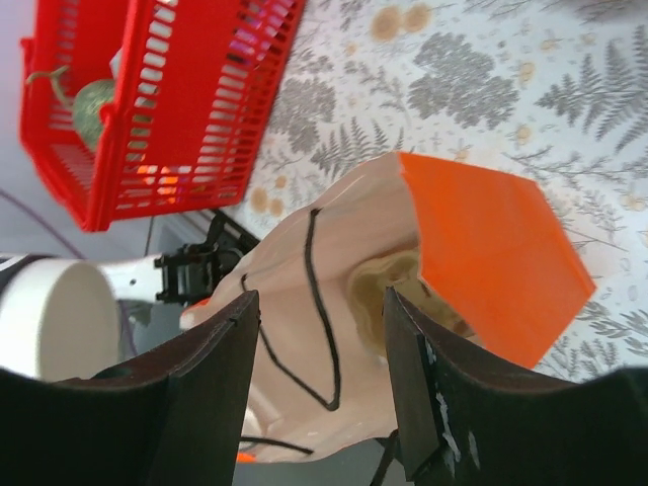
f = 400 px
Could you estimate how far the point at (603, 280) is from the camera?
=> Its depth is about 34.4 cm.
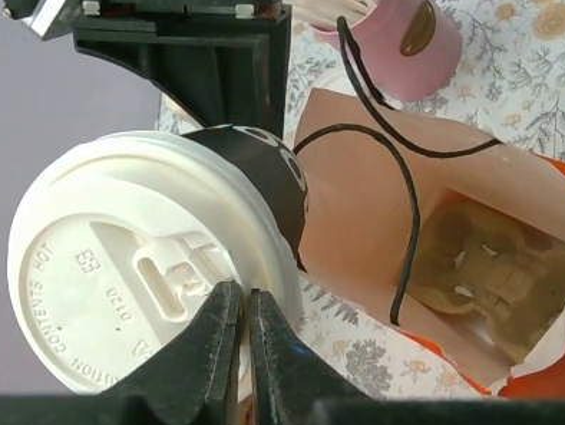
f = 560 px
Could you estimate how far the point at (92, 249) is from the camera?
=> Its depth is about 15.2 cm.
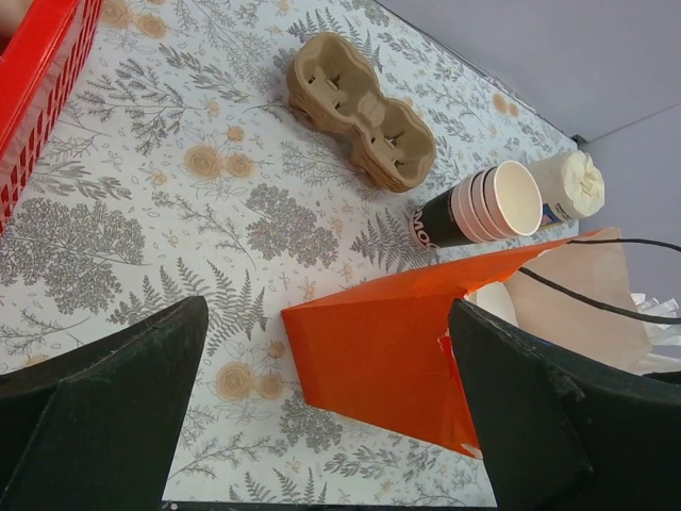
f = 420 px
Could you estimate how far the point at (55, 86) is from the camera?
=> Its depth is about 30.4 cm.
